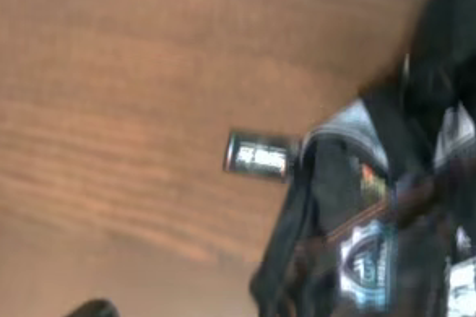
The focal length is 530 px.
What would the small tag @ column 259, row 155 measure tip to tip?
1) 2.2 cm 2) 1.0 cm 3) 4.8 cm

3

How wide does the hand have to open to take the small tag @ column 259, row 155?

2.8 cm.

